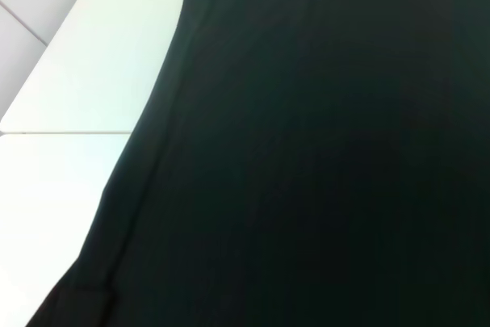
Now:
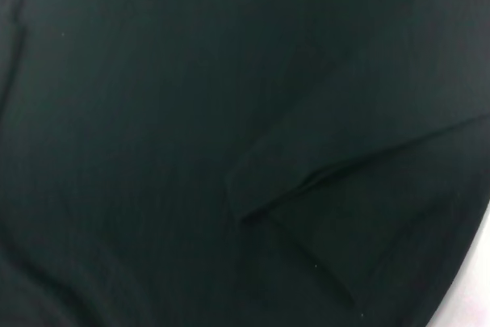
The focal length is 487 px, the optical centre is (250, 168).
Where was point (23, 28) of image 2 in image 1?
[117, 283]
